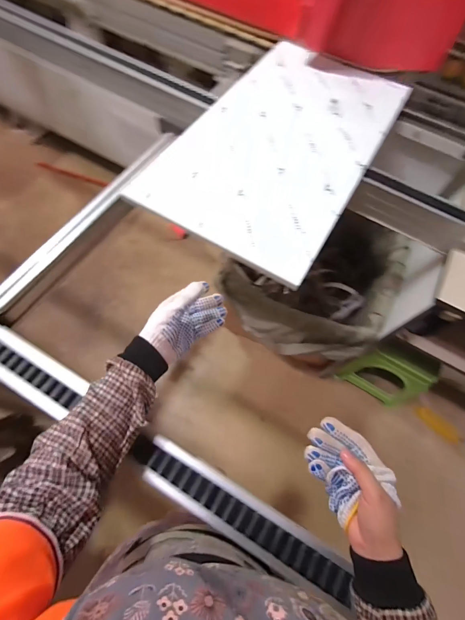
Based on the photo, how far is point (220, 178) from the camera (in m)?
0.639

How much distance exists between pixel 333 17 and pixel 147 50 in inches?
33.11

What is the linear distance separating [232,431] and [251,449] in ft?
0.359

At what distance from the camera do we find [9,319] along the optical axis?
638 millimetres

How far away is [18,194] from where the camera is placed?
1.876m

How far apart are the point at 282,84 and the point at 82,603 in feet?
3.341

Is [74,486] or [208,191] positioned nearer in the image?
[74,486]

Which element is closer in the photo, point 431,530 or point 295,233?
point 295,233

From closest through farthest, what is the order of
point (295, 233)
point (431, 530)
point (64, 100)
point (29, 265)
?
point (295, 233), point (29, 265), point (431, 530), point (64, 100)

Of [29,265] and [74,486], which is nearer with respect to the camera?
[74,486]

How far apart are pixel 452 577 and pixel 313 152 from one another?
191.5cm

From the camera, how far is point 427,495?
144.0cm

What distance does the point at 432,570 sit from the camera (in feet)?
4.691

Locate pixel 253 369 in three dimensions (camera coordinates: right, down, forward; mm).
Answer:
(101, 284, 1431)

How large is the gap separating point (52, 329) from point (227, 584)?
1.550m

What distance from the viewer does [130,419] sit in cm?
38.9

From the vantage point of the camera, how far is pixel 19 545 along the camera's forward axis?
248mm

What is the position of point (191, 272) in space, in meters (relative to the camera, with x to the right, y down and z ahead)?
(-0.209, -0.190, 1.530)

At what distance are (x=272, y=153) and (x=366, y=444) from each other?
2.021 ft

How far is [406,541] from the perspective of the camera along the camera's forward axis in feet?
4.858

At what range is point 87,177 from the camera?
206.2cm

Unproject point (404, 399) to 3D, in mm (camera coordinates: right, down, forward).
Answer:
(778, 405, 1355)

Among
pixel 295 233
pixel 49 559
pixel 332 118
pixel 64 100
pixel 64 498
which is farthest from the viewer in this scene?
pixel 64 100
